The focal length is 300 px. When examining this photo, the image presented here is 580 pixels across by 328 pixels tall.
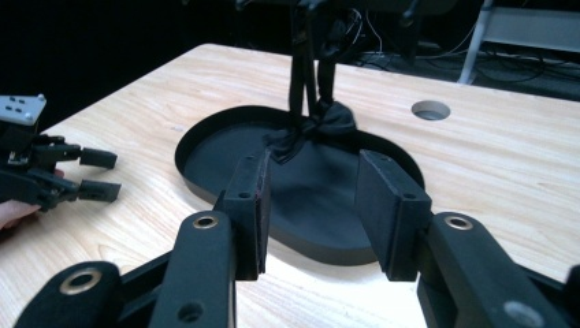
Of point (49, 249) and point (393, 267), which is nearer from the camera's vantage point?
point (393, 267)

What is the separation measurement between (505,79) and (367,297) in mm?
1771

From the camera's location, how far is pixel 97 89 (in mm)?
1069

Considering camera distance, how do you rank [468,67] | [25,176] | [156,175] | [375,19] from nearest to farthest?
[25,176]
[156,175]
[468,67]
[375,19]

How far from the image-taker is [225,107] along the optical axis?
1.589 ft

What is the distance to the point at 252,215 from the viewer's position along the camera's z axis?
0.07 m

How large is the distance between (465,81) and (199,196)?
1.58 meters

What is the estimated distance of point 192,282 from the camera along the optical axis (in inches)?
2.03

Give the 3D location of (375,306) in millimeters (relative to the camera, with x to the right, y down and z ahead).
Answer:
(67, 112, 232)

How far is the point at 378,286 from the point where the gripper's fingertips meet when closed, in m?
0.17

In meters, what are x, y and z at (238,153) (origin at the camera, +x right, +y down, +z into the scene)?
(-0.066, -0.013, 0.388)

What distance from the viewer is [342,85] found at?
19.04 inches

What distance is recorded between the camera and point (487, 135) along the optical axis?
13.91 inches

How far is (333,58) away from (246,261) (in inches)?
8.44

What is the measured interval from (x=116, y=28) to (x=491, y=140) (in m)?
1.21

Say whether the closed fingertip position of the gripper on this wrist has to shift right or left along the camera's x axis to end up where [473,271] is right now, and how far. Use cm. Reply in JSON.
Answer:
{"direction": "right", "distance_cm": 2.5}

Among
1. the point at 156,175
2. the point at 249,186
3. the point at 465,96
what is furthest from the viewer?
the point at 465,96

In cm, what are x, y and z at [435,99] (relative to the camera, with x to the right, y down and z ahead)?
(20.8, -9.2, 42.2)

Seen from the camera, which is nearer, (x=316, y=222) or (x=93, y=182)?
(x=316, y=222)

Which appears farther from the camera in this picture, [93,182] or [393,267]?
[93,182]

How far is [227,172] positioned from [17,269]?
0.23 metres

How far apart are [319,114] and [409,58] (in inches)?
57.76

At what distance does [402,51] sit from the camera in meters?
1.60

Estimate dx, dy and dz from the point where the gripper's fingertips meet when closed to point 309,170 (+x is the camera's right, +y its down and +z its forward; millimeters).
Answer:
(15, 1, 235)

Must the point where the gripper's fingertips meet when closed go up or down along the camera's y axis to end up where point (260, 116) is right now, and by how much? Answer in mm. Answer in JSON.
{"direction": "up", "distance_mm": 73}

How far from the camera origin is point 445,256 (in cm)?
6.1

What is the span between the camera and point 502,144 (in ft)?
1.12
